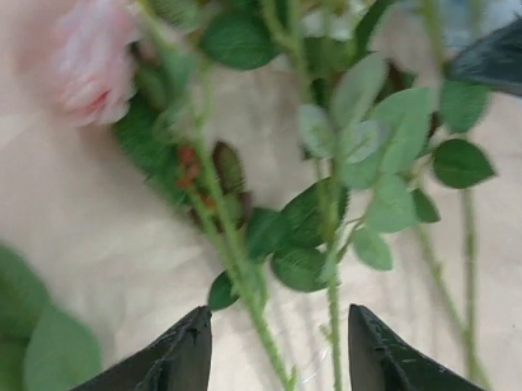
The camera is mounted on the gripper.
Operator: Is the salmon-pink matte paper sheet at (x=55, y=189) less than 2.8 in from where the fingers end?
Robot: Nope.
